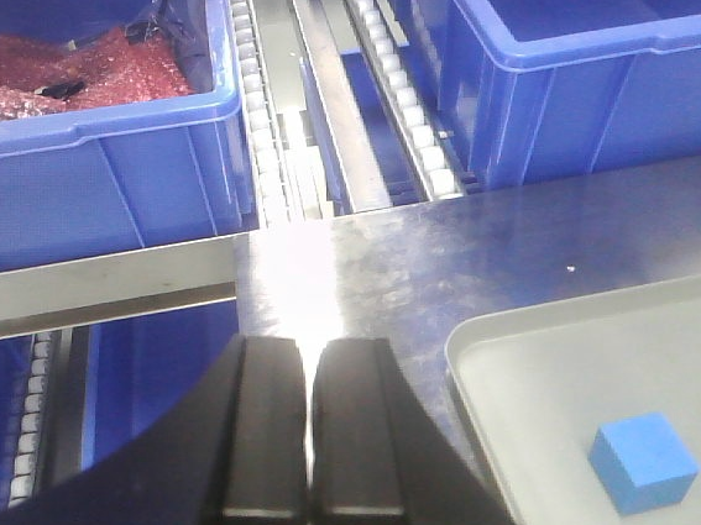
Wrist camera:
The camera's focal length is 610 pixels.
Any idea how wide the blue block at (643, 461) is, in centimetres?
4.6

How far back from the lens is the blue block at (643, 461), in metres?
0.305

